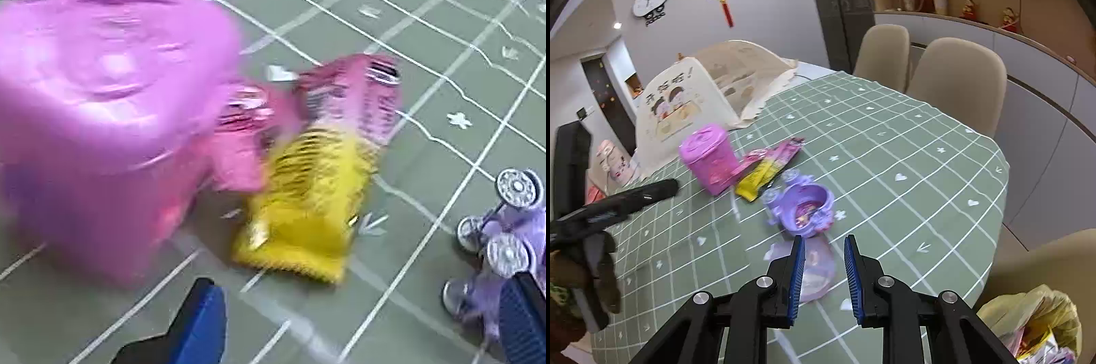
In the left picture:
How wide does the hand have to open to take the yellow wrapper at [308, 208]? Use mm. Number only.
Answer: 46
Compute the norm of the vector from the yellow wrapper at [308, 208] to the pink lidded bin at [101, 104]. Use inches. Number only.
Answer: 4.2
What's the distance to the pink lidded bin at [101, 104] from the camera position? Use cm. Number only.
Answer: 14.8
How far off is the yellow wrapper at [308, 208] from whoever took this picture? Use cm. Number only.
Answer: 23.5
